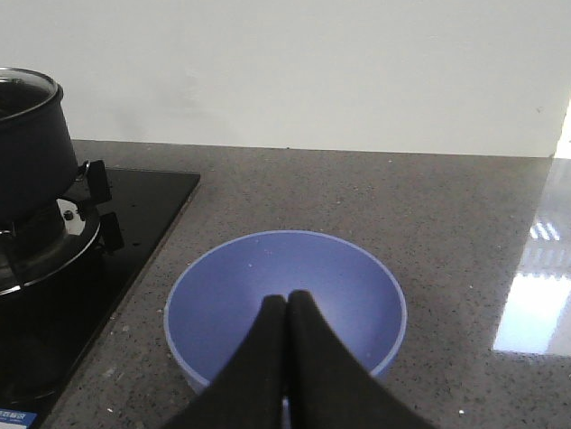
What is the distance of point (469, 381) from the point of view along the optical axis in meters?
0.309

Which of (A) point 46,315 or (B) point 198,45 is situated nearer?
(A) point 46,315

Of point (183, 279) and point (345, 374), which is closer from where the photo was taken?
point (345, 374)

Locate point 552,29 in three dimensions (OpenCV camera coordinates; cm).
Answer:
(31.7, -22.0, 52.2)

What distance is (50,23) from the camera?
589 millimetres

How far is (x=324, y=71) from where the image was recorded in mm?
595

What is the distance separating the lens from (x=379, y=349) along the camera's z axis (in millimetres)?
273

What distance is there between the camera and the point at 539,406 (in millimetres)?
291

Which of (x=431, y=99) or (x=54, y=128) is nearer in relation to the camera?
(x=54, y=128)

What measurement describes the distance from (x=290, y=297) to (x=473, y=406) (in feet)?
0.801

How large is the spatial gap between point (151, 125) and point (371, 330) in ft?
1.607

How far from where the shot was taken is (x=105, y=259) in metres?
0.424

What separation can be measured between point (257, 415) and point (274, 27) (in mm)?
572

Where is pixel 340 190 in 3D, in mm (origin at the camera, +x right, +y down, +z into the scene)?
(67, -30, 537)

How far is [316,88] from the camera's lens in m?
0.607

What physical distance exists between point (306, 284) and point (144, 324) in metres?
0.134

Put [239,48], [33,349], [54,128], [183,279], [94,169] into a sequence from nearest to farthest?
[183,279], [33,349], [54,128], [94,169], [239,48]

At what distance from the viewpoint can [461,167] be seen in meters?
0.577

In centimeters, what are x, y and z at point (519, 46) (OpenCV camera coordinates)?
(28.7, -20.6, 54.0)

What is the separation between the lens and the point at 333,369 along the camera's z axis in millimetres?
78

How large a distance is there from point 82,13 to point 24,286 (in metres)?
0.378

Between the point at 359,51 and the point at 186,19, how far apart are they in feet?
0.750

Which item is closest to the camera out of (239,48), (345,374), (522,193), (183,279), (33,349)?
(345,374)
